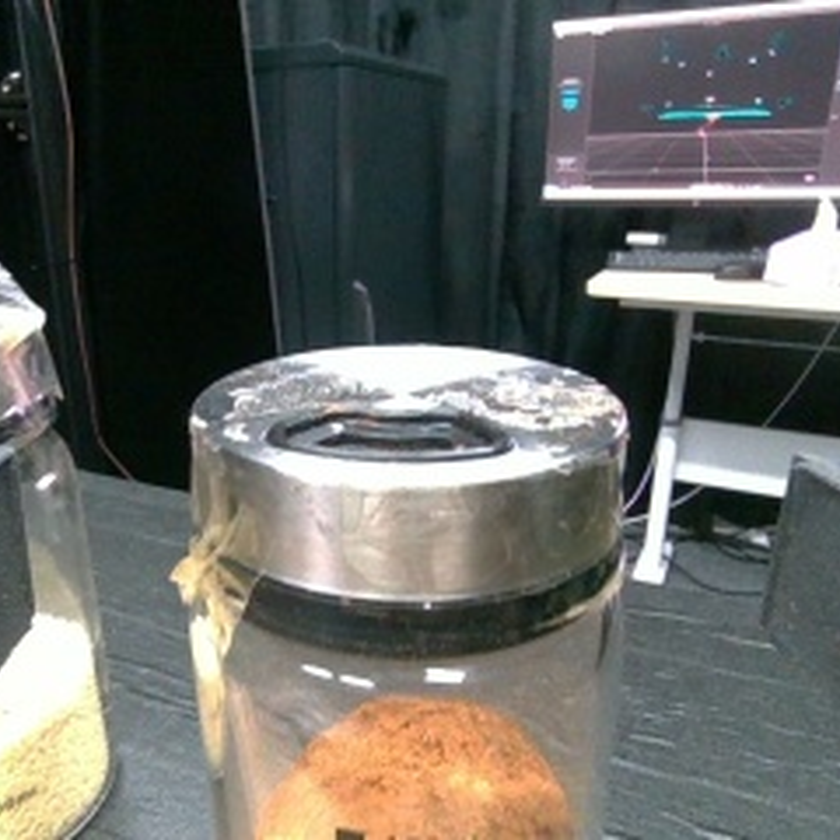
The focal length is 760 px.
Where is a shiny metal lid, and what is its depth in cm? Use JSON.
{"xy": [404, 467], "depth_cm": 7.7}
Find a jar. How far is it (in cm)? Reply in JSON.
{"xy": [400, 575], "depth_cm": 7.6}
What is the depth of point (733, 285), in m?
1.252
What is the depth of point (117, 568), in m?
0.268
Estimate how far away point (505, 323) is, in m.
2.023
